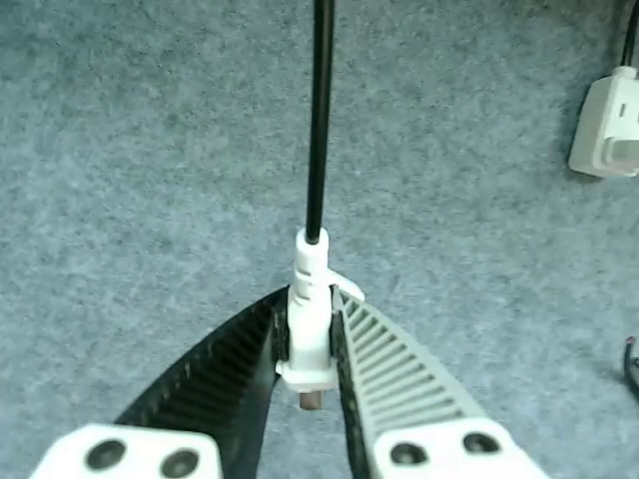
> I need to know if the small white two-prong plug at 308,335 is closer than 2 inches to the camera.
No.
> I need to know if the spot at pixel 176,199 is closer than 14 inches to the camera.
Yes.
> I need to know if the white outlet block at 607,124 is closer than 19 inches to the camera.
Yes.
